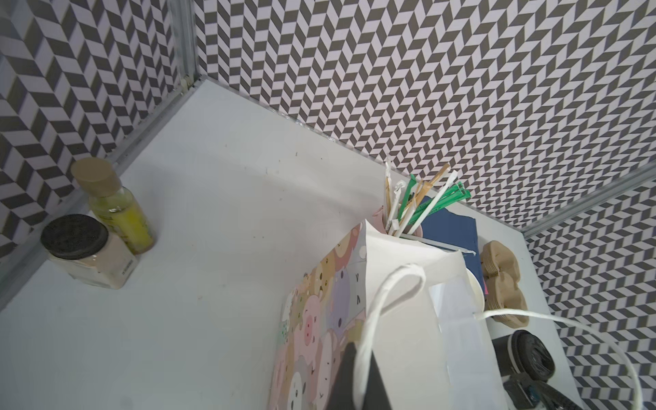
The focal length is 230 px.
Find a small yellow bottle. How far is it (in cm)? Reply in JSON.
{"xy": [114, 207], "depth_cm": 24.9}
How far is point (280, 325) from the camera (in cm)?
35.9
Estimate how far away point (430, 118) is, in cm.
59.1
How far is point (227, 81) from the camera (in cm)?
56.1
